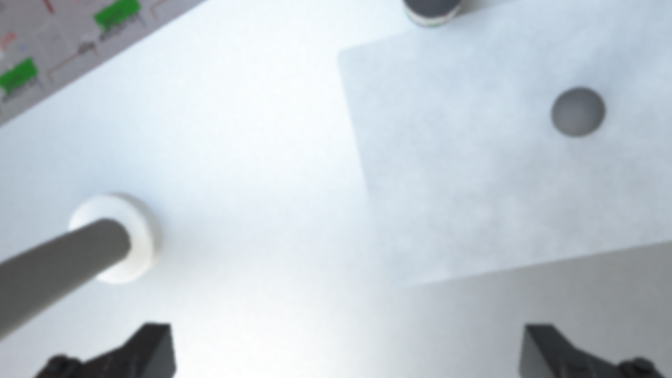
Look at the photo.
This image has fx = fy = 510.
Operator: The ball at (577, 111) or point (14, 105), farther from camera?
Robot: Point (14, 105)
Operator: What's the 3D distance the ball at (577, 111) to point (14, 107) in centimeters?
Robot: 128.3 cm
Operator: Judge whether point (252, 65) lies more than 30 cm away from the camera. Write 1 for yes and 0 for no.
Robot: 1
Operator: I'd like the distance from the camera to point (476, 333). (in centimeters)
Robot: 48.0 cm
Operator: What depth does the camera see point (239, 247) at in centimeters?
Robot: 50.2 cm
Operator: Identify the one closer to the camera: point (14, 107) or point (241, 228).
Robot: Point (241, 228)
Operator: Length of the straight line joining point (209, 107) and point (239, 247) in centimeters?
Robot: 13.8 cm
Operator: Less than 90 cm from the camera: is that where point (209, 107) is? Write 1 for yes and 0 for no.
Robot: 1
